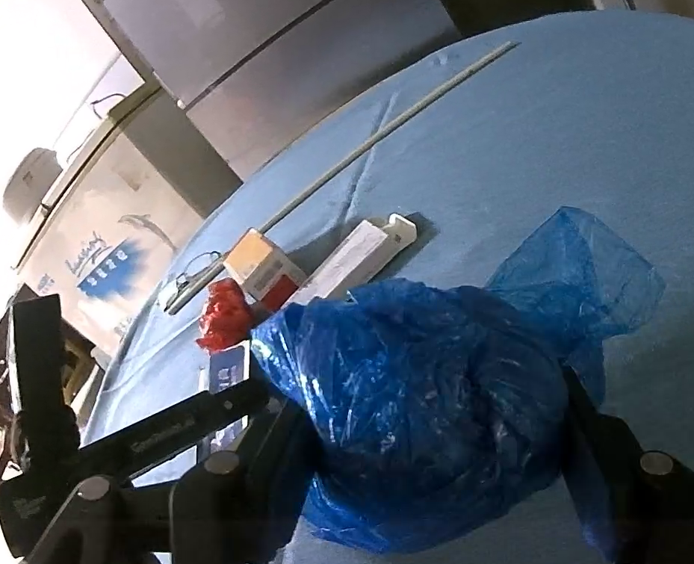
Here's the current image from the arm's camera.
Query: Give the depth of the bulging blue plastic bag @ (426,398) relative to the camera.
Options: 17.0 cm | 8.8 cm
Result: 8.8 cm
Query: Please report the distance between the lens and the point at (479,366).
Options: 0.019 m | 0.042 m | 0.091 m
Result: 0.091 m
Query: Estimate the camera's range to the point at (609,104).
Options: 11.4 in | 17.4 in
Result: 11.4 in
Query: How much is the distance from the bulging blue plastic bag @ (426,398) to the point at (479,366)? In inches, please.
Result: 0.5 in
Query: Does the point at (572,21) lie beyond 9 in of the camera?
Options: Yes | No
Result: Yes
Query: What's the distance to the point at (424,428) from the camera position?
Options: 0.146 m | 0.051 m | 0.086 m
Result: 0.086 m
